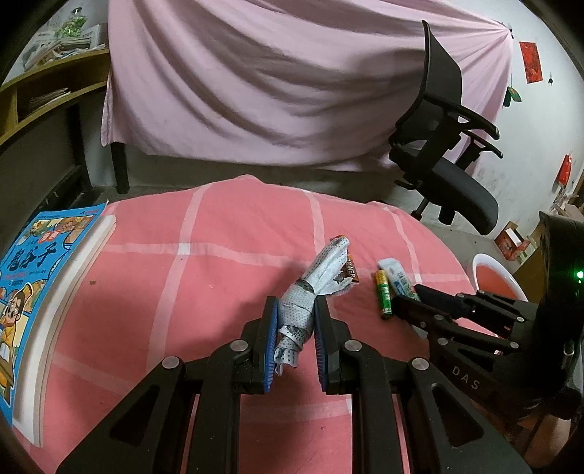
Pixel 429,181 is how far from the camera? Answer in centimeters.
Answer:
I'd estimate 53.6 cm.
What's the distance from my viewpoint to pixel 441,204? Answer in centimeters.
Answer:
Estimated at 58.5 cm.
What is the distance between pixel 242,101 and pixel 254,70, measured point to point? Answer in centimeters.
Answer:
Roughly 12.4 cm in a straight line.
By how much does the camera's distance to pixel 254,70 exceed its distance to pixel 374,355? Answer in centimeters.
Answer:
Roughly 51.6 cm farther from the camera.
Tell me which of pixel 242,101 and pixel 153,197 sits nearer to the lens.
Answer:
That would be pixel 153,197.
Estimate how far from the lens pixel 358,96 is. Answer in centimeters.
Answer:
It's about 70.6 cm away.
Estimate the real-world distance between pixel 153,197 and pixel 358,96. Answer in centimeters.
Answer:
About 84.5 cm.
